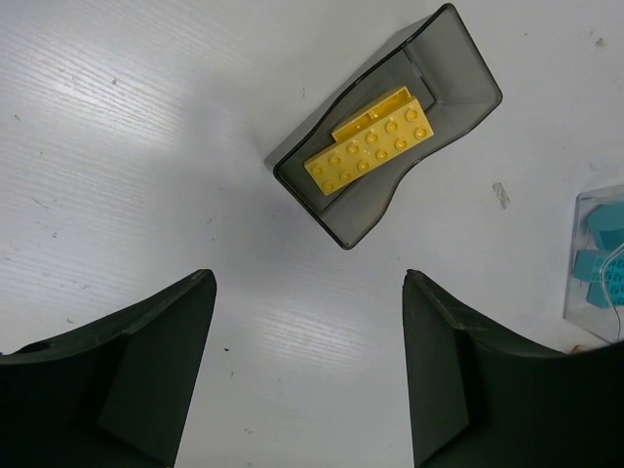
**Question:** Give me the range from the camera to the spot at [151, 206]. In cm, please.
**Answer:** Roughly 28.4 cm from the viewpoint.

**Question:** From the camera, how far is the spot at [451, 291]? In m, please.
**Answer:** 0.390 m.

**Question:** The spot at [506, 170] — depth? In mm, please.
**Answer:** About 368 mm from the camera.

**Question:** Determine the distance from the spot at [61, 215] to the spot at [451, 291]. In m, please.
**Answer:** My estimate is 0.349 m.

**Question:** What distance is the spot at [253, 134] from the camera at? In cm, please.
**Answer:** 29.1 cm.

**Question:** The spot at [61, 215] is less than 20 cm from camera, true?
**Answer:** No.

